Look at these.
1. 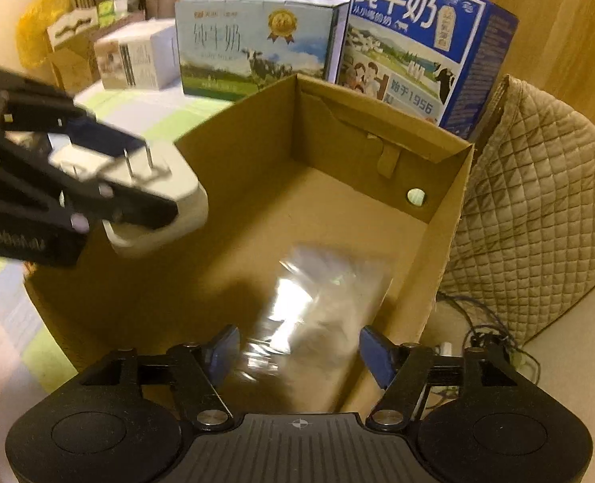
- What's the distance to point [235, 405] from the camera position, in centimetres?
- around 21.8 cm
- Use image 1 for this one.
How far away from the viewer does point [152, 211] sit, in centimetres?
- around 12.8 cm
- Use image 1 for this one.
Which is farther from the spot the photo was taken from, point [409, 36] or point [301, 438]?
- point [409, 36]
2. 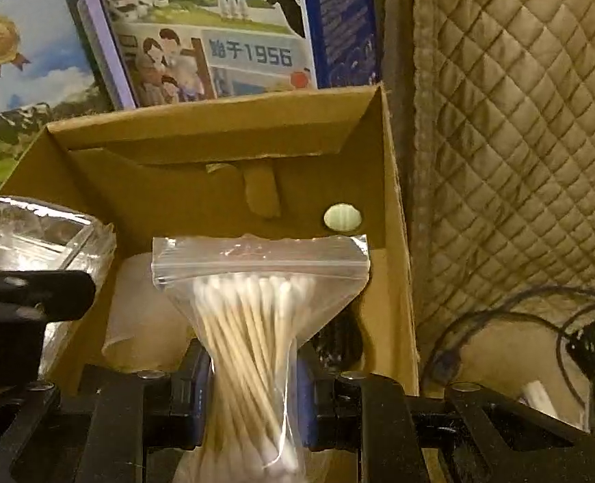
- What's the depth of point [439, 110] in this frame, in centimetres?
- around 46.0 cm
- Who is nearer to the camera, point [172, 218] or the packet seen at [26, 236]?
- the packet seen at [26, 236]
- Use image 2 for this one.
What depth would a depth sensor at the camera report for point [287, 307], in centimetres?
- around 14.3 cm
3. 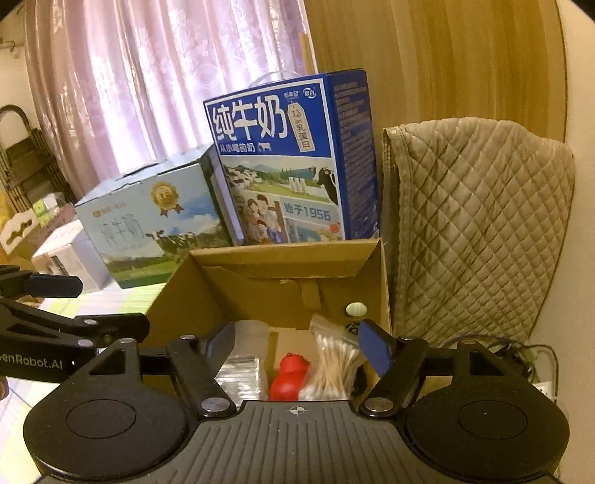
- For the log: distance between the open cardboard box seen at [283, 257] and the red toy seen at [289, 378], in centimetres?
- around 11.9 cm
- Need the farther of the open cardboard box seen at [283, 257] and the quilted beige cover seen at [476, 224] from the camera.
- the quilted beige cover
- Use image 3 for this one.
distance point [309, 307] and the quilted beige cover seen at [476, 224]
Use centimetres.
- around 31.9 cm
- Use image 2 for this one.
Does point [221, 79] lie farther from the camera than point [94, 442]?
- yes
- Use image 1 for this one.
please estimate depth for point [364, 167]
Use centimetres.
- around 34.6 cm
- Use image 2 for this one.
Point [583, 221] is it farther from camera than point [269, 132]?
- yes
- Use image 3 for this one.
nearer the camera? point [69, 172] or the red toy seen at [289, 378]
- the red toy seen at [289, 378]
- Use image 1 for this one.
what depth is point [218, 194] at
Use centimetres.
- around 30.1 cm
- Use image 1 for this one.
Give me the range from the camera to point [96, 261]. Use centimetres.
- around 18.8 cm
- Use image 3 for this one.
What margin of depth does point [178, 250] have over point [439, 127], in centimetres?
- around 9.8 cm
